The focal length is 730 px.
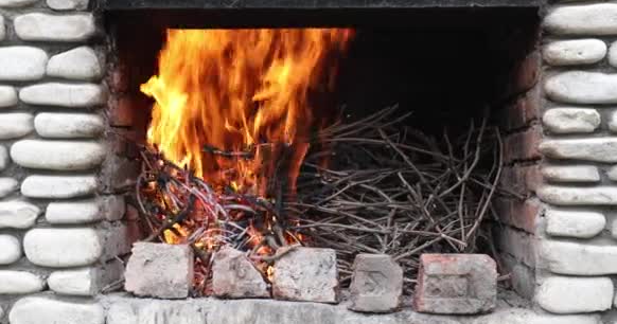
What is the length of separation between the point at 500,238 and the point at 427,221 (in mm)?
341

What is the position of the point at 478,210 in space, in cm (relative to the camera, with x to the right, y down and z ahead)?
(63, 18, 270)

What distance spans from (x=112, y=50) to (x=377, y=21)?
906mm

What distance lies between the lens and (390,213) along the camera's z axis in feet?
9.00

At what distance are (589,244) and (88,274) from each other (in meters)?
1.55

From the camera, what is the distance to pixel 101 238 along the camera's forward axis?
2.39m

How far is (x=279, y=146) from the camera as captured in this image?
2913mm

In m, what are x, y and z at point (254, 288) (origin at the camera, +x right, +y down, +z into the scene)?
(-0.17, 0.40, 2.34)

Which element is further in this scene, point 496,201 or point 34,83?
point 496,201

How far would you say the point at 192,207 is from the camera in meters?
2.70

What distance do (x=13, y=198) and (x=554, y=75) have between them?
1.72 m

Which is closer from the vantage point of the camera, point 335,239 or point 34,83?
point 34,83

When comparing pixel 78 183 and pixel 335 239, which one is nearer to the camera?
pixel 78 183

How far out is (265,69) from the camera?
3.09 meters

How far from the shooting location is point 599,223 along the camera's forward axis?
7.10 feet

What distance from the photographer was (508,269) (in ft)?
8.79

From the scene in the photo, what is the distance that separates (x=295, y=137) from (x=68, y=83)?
39.5 inches

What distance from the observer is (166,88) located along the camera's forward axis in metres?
2.88

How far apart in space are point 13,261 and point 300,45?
1.43 m

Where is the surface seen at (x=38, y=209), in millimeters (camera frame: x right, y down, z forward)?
(-852, 149, 2311)

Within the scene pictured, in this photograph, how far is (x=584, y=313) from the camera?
2200 mm
